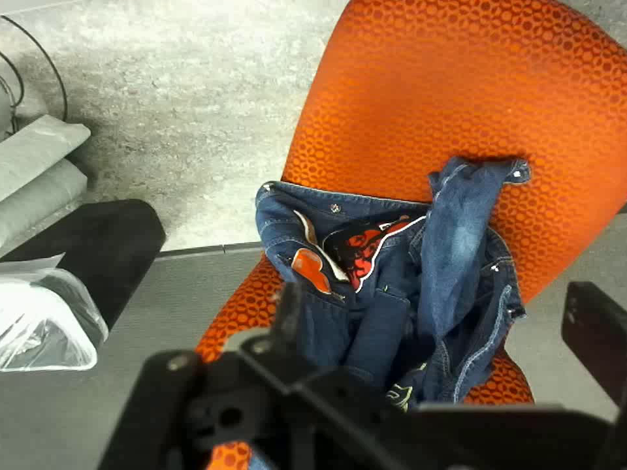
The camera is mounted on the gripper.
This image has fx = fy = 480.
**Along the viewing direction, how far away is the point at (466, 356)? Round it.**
2ft

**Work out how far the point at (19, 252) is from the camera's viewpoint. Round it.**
5ft

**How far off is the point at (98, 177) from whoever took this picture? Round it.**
5ft

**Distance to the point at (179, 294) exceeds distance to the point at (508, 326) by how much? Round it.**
4ft

